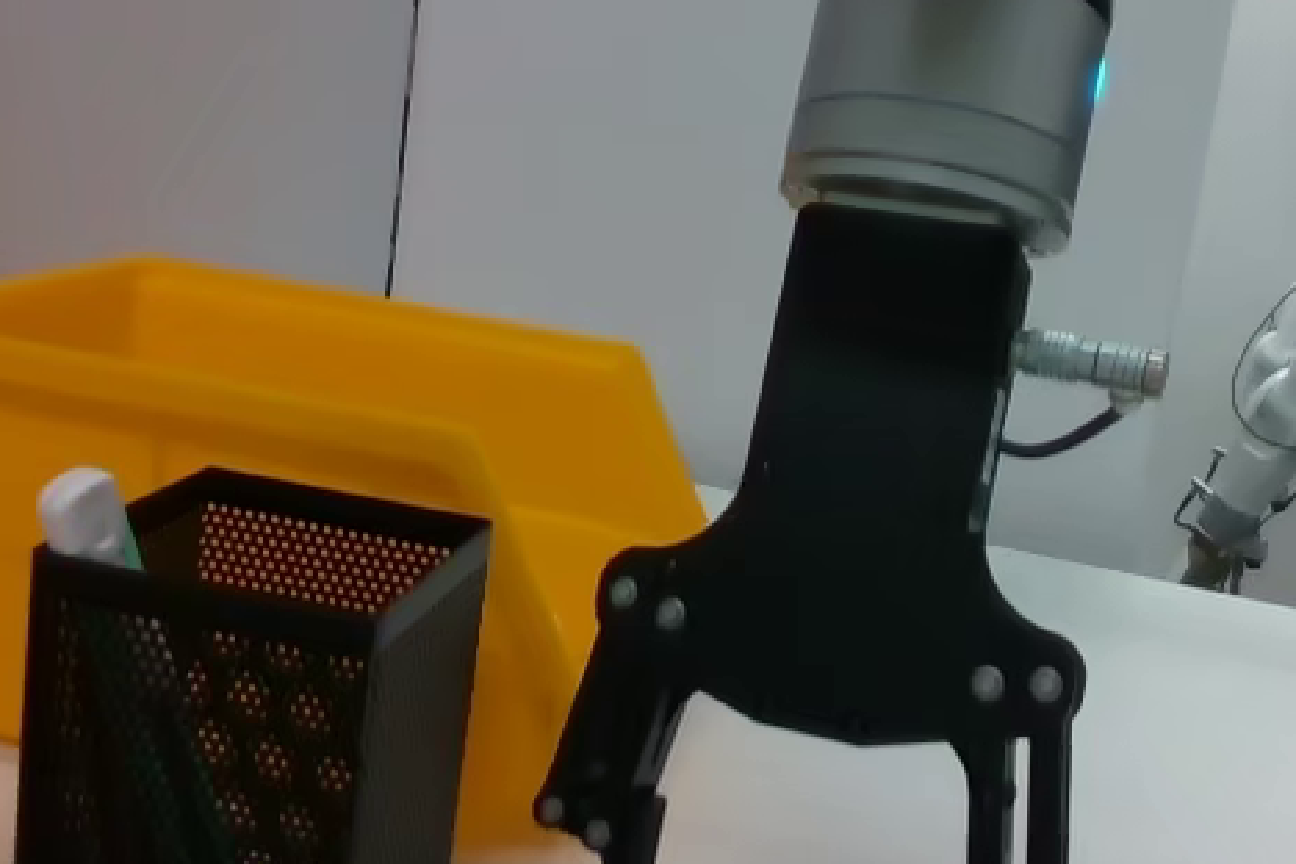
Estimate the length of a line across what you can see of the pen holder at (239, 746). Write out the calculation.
Actual span ≈ 9.3 cm
Edge pixels: (23, 734), (460, 761)
Apparent span = √((460 − 23)² + (761 − 734)²) = 438 px
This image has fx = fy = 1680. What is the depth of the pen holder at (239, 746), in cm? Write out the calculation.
Distance from the camera = focal length × actual span ÷ apparent span = 1680 × 9.3 ÷ 438 = 35.7 cm
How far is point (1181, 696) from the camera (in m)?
0.65
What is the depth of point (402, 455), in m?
0.43
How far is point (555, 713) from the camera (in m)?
0.43
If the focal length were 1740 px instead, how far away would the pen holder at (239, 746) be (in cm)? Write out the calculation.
Distance from the camera = focal length × actual span ÷ apparent span = 1740 × 9.3 ÷ 438 = 36.9 cm
